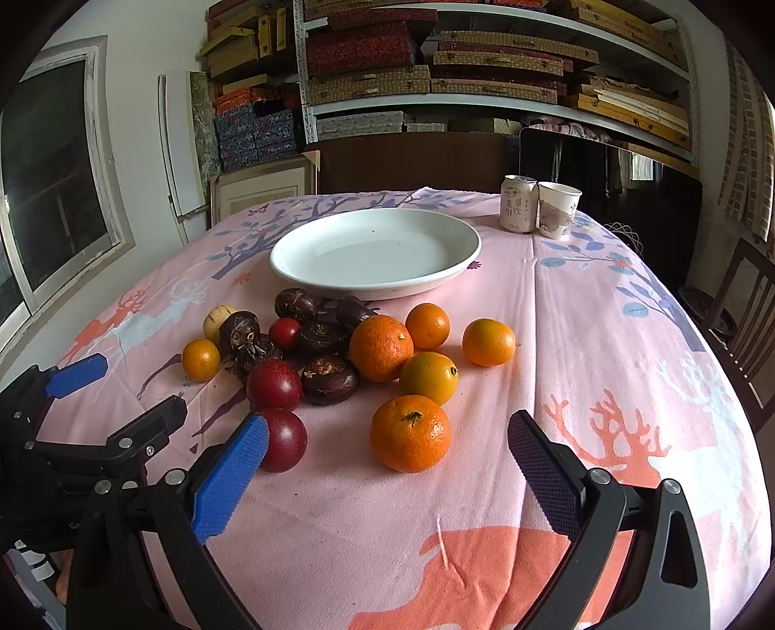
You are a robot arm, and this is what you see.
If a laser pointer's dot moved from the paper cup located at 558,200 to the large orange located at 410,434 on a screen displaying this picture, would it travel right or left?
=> left
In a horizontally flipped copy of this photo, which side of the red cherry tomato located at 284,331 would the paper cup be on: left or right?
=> left
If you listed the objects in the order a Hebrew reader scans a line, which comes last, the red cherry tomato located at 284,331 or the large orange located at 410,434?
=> the red cherry tomato
